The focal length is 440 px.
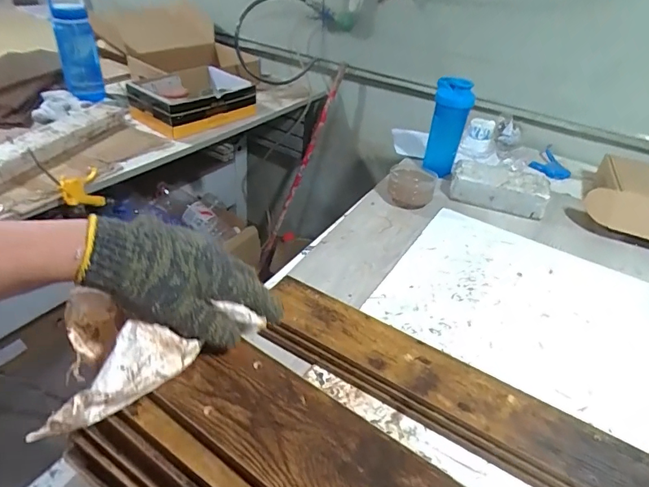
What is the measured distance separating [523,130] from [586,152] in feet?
0.595

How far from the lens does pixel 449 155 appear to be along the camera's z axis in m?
1.073

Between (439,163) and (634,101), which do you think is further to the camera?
(634,101)

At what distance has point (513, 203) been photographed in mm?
964

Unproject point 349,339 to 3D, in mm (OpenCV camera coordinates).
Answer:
(34, 129, 589)

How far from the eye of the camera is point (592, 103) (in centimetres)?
147.8

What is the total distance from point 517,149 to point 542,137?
7.3 centimetres

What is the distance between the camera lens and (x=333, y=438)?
1.064 feet

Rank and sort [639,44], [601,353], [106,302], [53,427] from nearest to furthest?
[53,427] < [106,302] < [601,353] < [639,44]

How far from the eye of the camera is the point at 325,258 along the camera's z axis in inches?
31.12

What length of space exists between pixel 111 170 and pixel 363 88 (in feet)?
2.877

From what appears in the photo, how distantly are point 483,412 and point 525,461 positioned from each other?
6.4 centimetres

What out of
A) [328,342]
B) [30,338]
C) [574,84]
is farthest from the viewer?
[30,338]

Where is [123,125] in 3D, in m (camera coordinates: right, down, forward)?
(-0.602, -0.352, 1.310)

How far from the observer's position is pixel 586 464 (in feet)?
1.565

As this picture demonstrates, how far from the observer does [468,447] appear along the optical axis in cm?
51.1

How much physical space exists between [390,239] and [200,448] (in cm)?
61.0

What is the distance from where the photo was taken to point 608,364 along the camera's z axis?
66.2 centimetres

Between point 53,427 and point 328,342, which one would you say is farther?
point 328,342

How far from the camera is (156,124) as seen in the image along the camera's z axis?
1248mm

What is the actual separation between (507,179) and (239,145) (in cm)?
118.1

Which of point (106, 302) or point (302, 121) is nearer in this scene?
point (106, 302)

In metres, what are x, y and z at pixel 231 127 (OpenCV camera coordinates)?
(-0.290, -0.360, 1.360)
